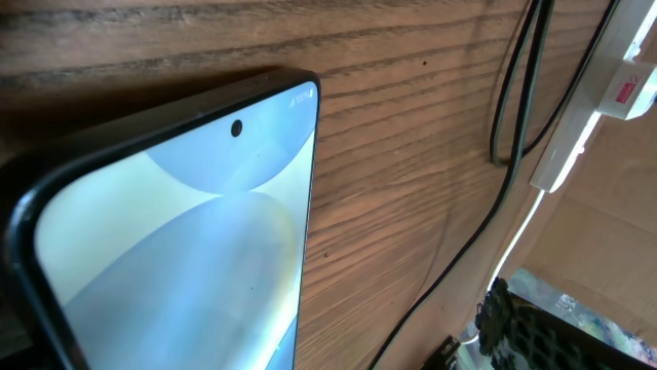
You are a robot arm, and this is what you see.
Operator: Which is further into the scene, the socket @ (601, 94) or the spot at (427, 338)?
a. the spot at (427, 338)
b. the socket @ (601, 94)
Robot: a
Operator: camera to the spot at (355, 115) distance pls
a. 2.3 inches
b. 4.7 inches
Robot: b
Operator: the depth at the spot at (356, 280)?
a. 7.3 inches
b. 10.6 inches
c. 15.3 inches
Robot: a
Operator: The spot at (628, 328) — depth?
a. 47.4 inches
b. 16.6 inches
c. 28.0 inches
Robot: c
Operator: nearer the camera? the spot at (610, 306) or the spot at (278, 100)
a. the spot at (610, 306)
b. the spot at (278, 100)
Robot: b
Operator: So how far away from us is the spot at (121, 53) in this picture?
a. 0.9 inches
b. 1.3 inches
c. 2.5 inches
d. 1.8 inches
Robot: c
